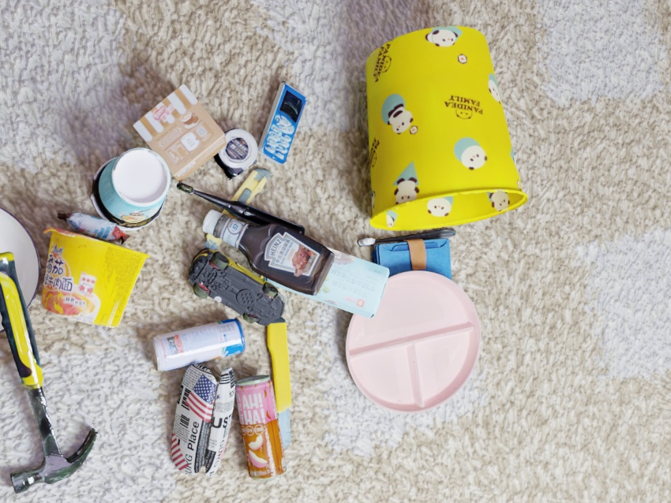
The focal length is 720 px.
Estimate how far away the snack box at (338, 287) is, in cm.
109.1
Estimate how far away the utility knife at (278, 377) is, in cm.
110.6
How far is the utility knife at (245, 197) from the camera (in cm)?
110.5
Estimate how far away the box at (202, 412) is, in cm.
104.0
